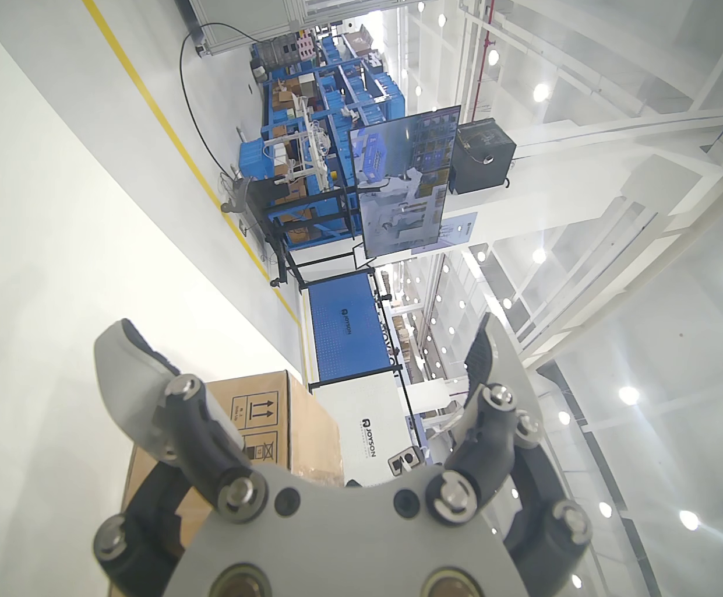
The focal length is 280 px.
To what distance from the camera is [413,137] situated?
6.829 ft

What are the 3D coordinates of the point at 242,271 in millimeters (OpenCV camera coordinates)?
(-961, -214, 2203)

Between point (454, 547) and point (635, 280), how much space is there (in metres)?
5.343

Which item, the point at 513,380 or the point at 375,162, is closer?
the point at 513,380

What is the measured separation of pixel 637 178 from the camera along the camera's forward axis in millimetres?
3259

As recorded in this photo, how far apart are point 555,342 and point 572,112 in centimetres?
344.3

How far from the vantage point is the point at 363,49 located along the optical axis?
4.665 metres

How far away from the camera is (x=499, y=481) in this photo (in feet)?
0.207

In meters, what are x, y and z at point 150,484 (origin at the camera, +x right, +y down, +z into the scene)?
(-0.059, 0.052, 0.070)

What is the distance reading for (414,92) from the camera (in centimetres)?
544.3

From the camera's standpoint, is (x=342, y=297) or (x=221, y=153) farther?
(x=342, y=297)

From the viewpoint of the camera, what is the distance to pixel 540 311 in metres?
4.778

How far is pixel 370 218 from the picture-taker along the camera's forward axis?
2.645 m

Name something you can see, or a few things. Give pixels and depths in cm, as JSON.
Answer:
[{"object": "box", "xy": [282, 425], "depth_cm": 25.4}]

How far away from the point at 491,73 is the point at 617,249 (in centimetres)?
323.7

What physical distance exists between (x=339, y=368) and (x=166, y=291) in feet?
10.425

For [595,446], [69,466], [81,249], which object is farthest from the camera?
[595,446]

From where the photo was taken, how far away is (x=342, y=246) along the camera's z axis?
3.579 meters
